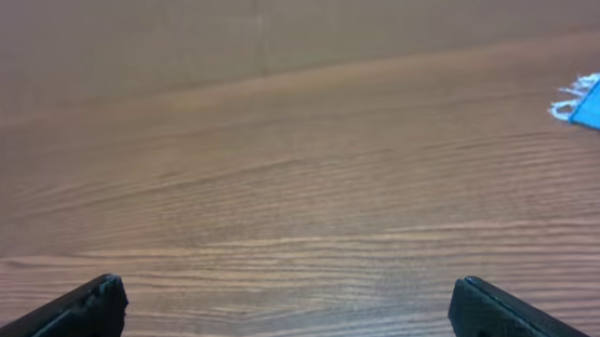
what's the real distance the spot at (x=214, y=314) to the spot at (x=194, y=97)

428 mm

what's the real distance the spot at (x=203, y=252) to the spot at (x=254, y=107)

276 mm

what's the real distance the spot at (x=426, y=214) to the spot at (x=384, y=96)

231 mm

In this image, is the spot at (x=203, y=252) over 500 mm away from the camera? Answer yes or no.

no

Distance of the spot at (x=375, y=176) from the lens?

380 mm

